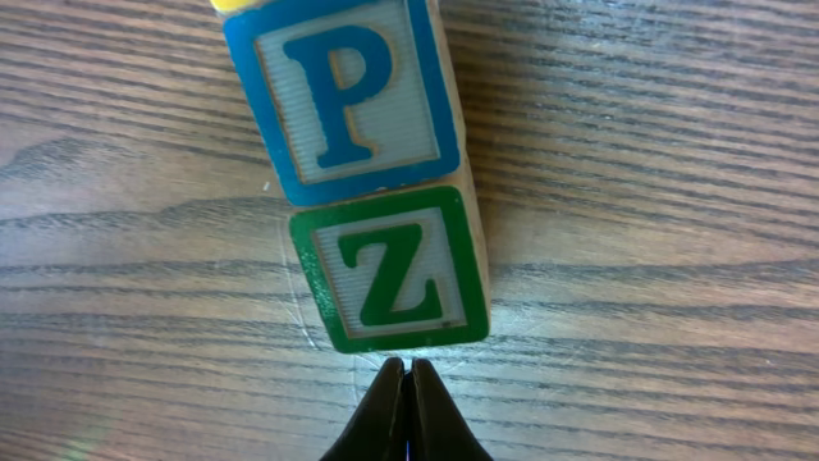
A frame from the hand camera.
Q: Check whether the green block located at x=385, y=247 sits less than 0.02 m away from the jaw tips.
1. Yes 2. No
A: 2. No
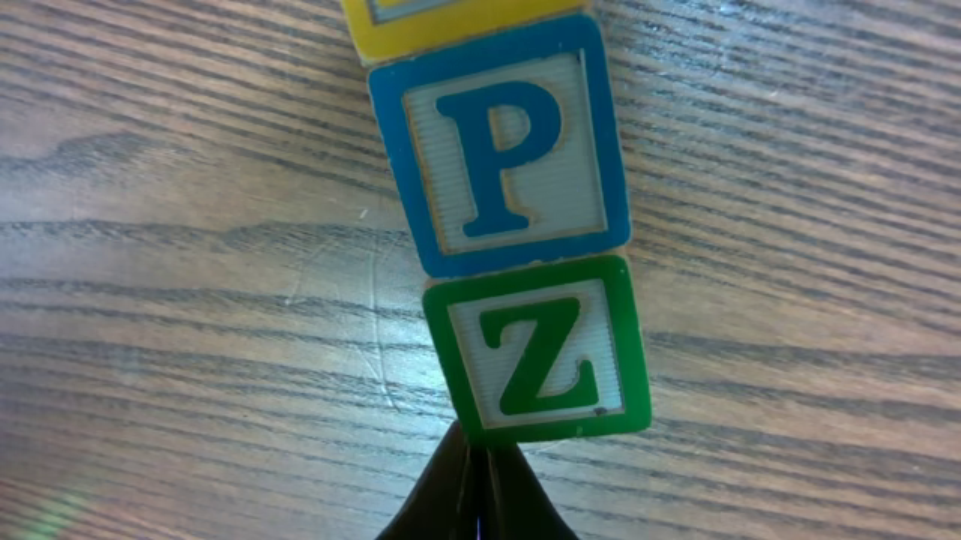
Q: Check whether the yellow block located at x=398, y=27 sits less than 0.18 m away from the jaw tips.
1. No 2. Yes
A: 2. Yes
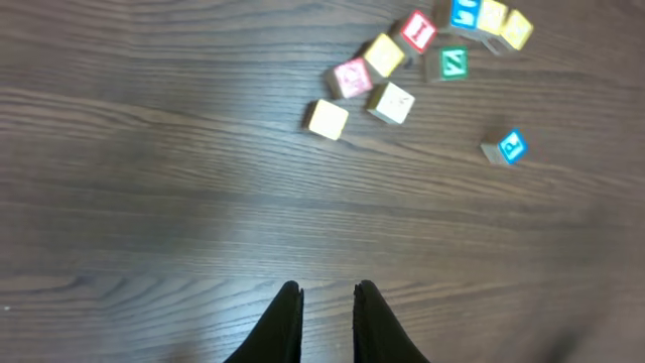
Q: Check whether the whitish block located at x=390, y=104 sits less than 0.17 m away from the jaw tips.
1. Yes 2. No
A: 2. No
